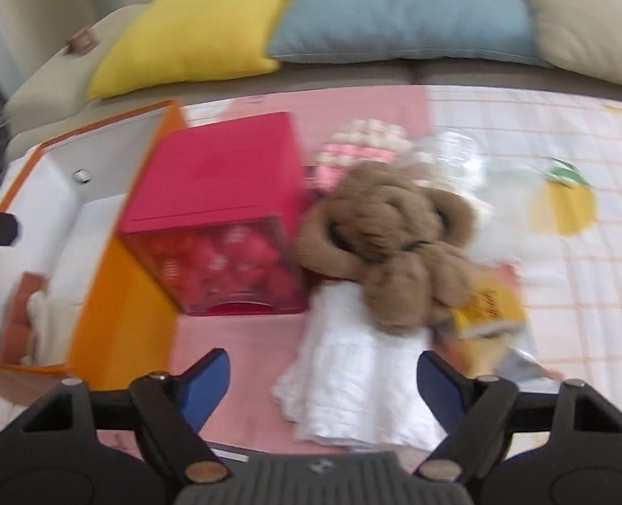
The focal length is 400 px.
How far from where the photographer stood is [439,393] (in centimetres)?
10.4

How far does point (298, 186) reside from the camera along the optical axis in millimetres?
301

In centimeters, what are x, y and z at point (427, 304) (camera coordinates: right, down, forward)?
(7.3, 3.2, 24.1)

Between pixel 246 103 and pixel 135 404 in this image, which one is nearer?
pixel 135 404

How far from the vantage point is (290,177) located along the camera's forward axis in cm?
27.8

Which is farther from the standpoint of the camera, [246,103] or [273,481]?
[246,103]

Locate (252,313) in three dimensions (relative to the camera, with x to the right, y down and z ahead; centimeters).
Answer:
(-4.9, 5.0, 32.8)

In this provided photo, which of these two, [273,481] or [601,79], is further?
[601,79]

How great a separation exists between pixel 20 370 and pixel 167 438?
0.219 meters

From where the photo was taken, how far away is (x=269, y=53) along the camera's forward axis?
548 millimetres

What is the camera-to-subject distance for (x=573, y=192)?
34.1cm

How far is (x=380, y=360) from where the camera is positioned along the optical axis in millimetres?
247

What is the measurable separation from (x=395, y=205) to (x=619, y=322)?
0.216 metres

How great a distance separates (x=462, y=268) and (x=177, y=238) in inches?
7.71

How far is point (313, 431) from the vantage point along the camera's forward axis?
0.747 feet

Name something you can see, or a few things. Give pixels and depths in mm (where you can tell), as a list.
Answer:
- red box (219, 207): 247 mm
- brown plush toy (394, 245): 257 mm
- clear plastic bag (479, 165)
- yellow packet (487, 314): 247 mm
- white folded cloth (363, 383): 240 mm
- pink mat (235, 341): 317 mm

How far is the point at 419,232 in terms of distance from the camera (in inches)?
10.22

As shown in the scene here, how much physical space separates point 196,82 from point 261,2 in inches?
7.14
